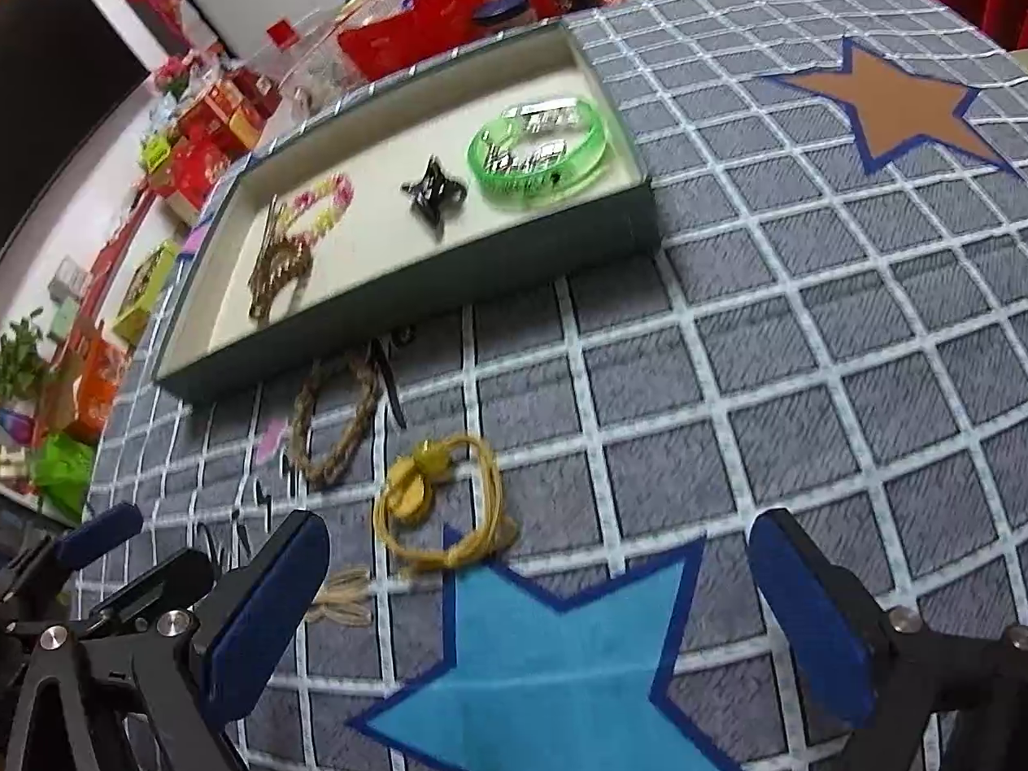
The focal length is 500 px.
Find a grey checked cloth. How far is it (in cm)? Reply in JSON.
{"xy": [946, 359], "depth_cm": 13.4}
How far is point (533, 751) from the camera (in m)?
0.121
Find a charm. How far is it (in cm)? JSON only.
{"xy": [435, 190], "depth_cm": 24.3}
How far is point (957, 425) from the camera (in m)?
0.123
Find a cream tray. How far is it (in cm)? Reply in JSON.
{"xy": [368, 282], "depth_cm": 19.3}
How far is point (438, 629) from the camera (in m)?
0.151
